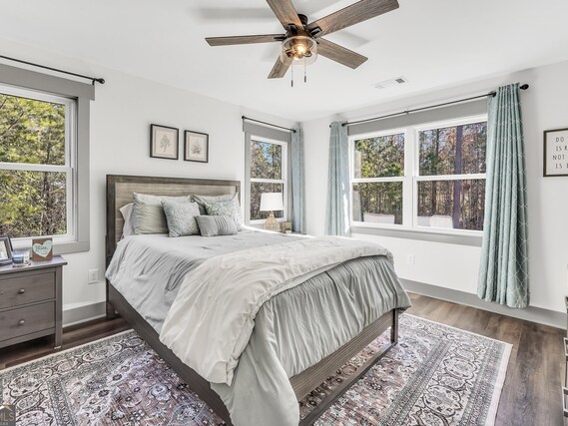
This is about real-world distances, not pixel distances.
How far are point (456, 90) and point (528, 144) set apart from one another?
0.95 m

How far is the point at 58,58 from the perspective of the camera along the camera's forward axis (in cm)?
256

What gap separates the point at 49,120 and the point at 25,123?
18cm

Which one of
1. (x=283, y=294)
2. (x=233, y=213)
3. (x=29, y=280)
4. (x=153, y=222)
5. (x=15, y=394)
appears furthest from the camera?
(x=233, y=213)

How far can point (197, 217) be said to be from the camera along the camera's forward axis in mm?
2883

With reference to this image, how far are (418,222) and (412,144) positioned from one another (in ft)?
3.33

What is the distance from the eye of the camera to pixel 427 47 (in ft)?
8.36

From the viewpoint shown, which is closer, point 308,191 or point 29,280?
point 29,280

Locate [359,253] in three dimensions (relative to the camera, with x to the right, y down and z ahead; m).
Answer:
(0.53, 0.29, 2.10)

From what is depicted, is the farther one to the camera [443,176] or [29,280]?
[443,176]

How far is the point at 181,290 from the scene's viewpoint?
1.62 metres

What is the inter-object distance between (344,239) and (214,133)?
2328mm

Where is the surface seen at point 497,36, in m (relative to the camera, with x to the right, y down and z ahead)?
(1.67, -1.38, 2.39)

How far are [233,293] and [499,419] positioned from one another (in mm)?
1640

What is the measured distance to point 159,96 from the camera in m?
3.22

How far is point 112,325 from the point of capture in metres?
2.69

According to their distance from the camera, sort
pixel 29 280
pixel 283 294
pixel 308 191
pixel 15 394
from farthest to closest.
pixel 308 191 → pixel 29 280 → pixel 15 394 → pixel 283 294

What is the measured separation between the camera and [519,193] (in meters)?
3.01

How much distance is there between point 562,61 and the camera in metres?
2.86

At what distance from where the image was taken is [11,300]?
6.72 ft

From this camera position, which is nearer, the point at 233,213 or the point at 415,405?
the point at 415,405

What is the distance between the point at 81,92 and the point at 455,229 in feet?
13.9

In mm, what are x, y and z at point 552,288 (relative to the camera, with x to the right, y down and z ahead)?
(2571, 728, 2955)
